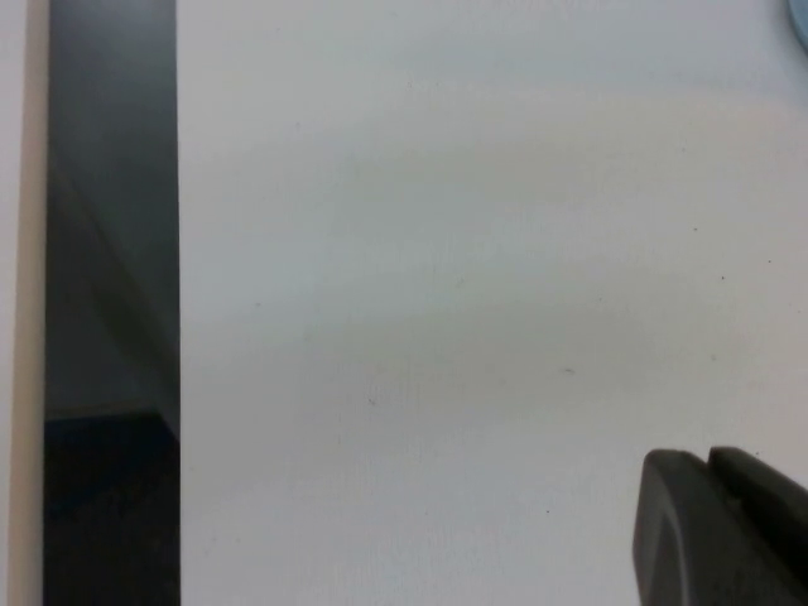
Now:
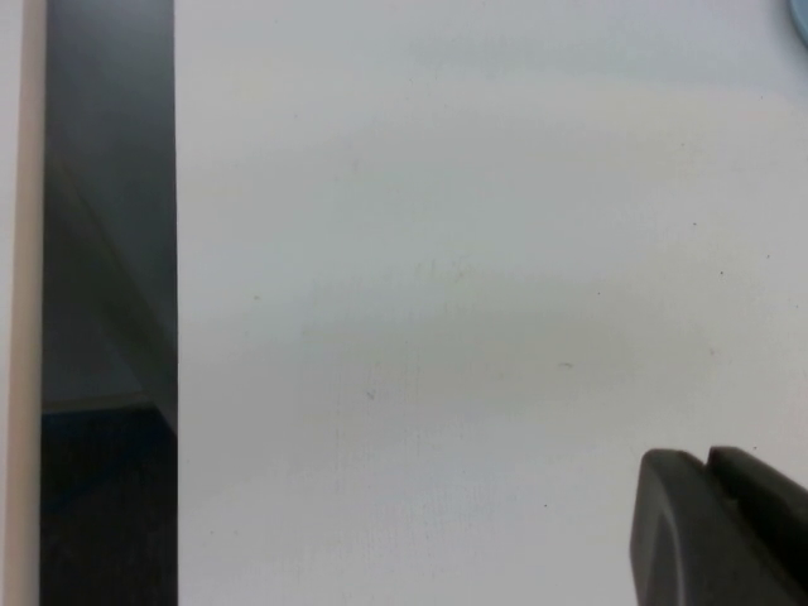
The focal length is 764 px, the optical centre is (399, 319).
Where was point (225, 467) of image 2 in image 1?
[227, 473]
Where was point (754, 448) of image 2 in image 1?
[756, 454]
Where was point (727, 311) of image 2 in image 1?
[729, 316]
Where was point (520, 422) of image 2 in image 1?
[522, 427]
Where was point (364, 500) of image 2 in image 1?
[366, 506]
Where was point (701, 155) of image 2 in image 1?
[702, 161]
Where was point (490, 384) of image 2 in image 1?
[492, 389]
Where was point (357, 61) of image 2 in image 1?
[359, 66]
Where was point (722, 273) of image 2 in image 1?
[723, 278]
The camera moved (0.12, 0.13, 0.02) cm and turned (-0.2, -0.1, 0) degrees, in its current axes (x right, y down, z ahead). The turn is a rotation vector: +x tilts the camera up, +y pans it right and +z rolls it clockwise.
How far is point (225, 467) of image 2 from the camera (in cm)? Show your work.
In image 1: (227, 473)
Lens distortion: small
With the camera's turn undone = (227, 473) rotated by (0.2, 0.1, 0) degrees = (229, 470)
Disparity in x = 229 - 225 = 4 px, too small to triangulate
Estimated depth ~ 31.3 cm
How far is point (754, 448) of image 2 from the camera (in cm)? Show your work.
In image 1: (756, 454)
Lens distortion: small
With the camera's turn undone = (756, 454) rotated by (0.2, 0.1, 0) degrees = (757, 451)
Disparity in x = 757 - 754 = 3 px, too small to triangulate
Estimated depth ~ 31.9 cm
